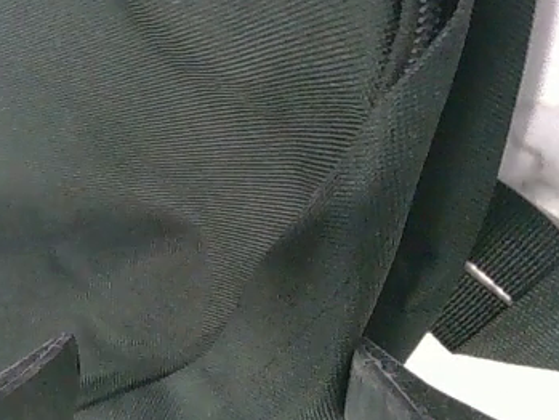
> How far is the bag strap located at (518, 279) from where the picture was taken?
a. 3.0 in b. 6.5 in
b
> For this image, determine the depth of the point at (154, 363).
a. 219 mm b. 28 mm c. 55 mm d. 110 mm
a
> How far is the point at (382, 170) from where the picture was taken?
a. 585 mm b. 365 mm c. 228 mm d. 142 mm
d
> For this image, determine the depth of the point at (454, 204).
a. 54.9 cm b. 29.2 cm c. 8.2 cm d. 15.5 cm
d
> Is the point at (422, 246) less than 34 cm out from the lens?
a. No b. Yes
b
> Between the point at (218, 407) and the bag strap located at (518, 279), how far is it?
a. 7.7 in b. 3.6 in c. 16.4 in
b
